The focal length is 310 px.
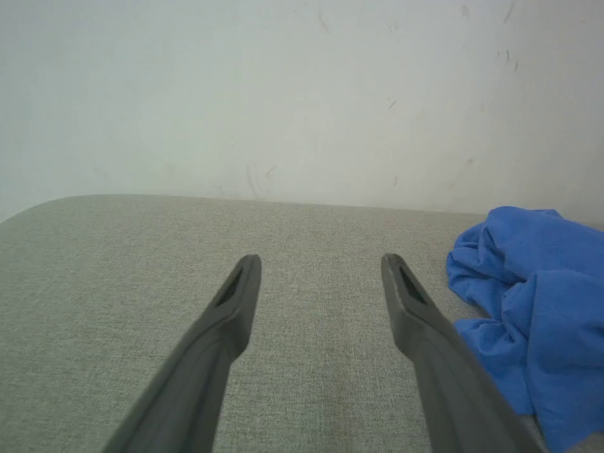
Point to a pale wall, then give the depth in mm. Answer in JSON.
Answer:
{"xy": [310, 93], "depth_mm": 474}

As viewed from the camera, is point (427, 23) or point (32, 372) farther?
point (427, 23)

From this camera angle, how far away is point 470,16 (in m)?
0.40

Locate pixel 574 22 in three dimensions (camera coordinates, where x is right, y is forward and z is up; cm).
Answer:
(38.6, 38.1, 29.0)

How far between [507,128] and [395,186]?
20.4 cm

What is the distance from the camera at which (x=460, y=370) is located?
0.06m

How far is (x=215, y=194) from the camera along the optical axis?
1.899ft

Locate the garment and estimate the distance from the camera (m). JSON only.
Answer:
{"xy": [581, 314], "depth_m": 0.145}

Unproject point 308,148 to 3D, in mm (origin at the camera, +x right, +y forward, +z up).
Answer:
(11, 520, 130)

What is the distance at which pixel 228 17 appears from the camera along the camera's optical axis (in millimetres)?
432

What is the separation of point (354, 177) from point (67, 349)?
0.44m

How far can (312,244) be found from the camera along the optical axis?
322 mm

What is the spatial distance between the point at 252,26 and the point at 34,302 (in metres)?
0.41

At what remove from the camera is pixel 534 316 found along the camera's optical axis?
16.1 cm

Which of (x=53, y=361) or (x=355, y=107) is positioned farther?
(x=355, y=107)

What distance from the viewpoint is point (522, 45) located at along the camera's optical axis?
406mm

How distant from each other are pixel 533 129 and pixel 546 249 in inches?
14.94

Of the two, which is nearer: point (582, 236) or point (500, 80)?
point (582, 236)

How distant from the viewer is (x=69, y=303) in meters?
0.26
